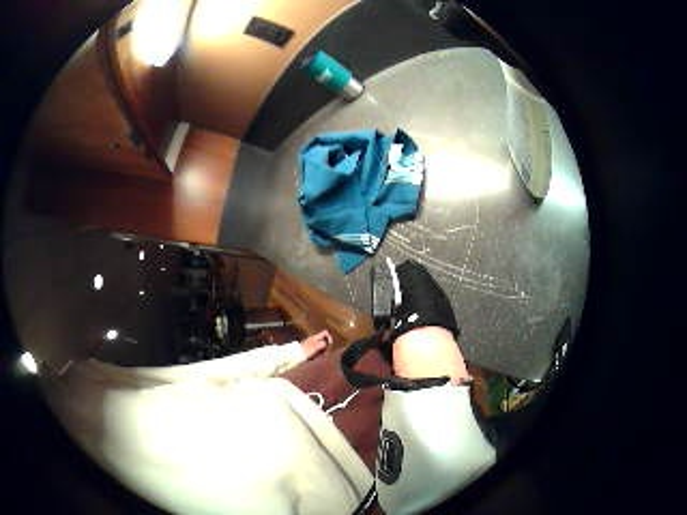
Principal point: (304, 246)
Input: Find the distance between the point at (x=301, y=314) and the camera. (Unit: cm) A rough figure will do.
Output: 152 cm
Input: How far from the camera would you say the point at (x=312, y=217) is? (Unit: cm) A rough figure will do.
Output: 33 cm
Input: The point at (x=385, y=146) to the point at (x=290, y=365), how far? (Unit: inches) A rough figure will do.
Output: 22 in
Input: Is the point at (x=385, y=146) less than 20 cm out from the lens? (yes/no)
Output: No
